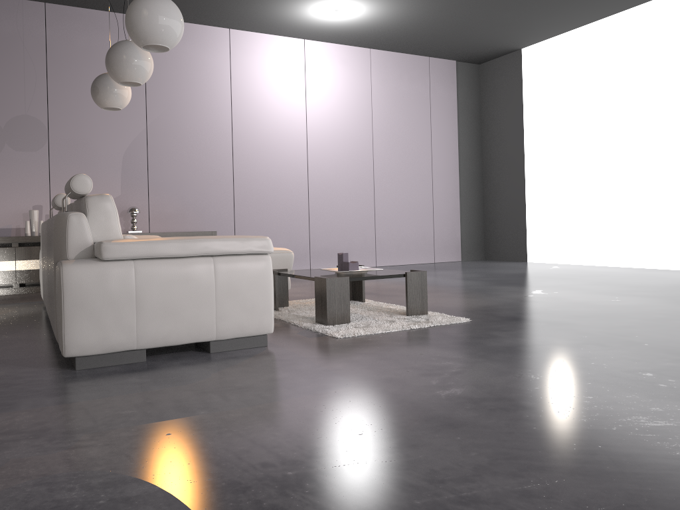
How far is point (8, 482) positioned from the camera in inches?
53.4

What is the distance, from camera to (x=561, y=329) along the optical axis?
3.07 meters

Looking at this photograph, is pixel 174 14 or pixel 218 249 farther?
pixel 174 14

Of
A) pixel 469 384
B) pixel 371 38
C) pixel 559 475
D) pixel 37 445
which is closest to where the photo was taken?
pixel 559 475

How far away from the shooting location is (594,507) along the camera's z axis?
1.17 meters

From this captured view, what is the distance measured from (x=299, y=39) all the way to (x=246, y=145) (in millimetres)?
1579

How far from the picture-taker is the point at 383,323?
337cm

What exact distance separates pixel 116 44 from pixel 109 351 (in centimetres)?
223

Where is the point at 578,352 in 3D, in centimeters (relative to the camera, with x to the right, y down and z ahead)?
(102, 55, 252)

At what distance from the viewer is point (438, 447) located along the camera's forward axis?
1.50m

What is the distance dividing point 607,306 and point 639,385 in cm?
198

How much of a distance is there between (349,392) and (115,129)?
539 centimetres

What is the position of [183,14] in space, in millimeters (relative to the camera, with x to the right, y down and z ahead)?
(-1758, -2379, 6610)

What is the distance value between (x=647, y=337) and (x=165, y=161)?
5.40 metres

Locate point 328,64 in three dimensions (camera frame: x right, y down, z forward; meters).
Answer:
(-0.15, -2.14, 7.76)

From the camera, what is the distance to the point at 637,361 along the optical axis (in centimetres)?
235

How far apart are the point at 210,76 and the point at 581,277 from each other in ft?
15.5

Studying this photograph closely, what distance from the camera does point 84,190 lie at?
280 cm

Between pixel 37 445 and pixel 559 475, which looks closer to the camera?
pixel 559 475

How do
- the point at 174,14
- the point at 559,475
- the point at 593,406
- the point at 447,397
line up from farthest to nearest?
the point at 174,14 > the point at 447,397 > the point at 593,406 > the point at 559,475

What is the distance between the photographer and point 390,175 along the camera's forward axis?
8213 millimetres

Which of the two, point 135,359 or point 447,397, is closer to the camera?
point 447,397

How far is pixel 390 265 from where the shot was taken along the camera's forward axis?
8.22 metres
